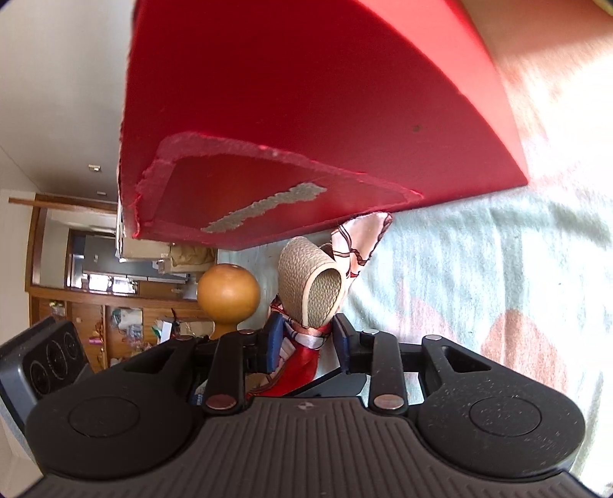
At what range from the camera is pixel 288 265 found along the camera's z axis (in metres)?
0.145

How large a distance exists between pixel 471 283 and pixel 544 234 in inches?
1.61

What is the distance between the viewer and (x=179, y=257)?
1.276m

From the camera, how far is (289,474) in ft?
0.120

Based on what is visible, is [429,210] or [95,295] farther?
[95,295]

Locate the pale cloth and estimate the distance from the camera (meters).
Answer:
(479, 275), 0.109 meters

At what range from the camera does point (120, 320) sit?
220.1 cm

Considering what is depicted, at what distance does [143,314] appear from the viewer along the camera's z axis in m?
2.275

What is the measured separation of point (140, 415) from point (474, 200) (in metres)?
0.142

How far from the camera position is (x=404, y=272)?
144 millimetres

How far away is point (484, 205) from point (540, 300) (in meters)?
0.049

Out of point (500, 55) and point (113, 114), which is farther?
point (113, 114)

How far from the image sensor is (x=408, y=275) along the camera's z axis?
0.464 feet

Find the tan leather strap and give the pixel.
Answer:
[312, 283]

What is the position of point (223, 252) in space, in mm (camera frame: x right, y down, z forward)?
(-112, 5, 376)

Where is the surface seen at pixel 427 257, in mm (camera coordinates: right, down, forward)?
(60, 4, 134)

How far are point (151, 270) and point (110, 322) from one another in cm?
172.8

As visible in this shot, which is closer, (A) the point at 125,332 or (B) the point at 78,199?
(B) the point at 78,199

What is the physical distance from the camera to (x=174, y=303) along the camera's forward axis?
248.0cm
